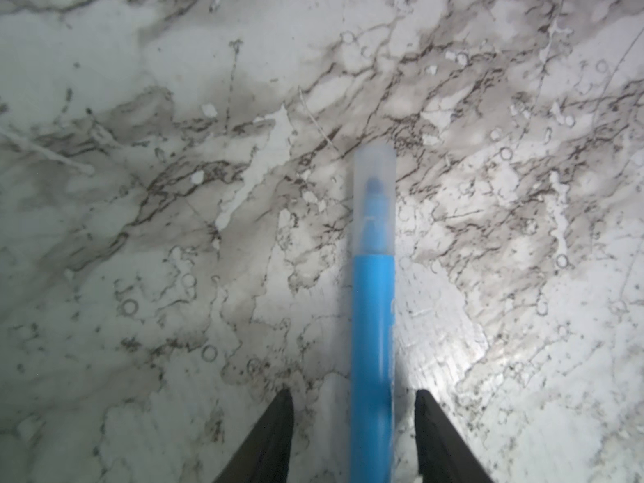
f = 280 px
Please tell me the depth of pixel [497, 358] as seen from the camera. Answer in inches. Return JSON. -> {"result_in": 3.9}
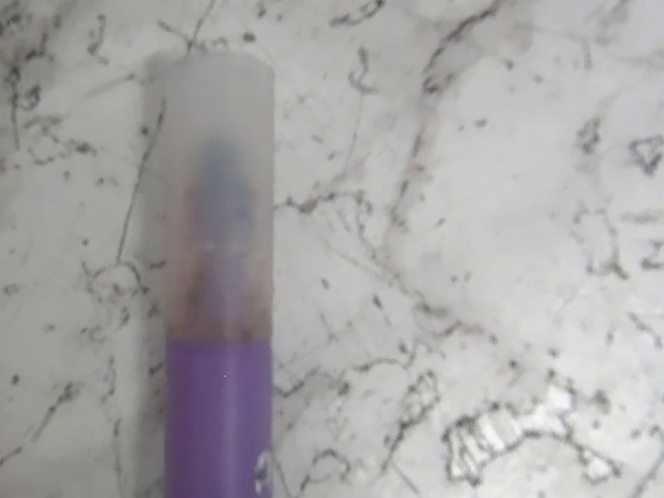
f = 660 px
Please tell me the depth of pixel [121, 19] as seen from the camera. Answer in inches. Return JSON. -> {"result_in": 3.7}
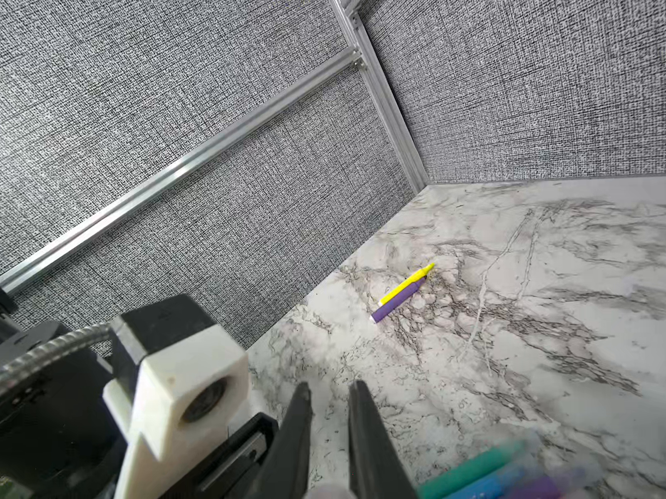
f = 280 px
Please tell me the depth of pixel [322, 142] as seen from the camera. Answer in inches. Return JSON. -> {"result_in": 28.7}
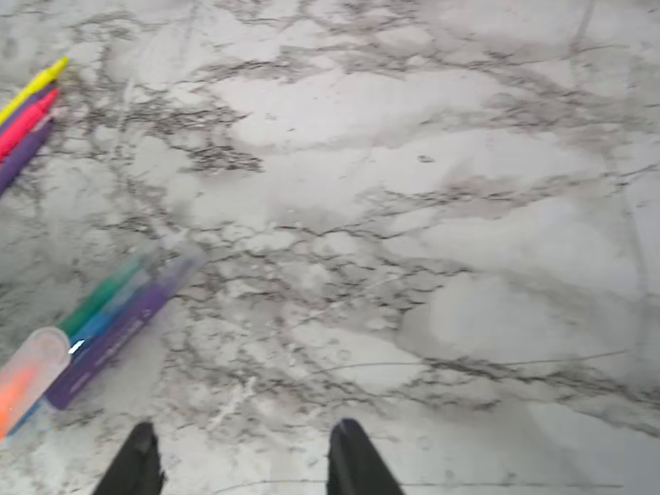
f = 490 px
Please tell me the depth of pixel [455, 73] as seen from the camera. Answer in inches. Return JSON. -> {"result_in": 13.5}
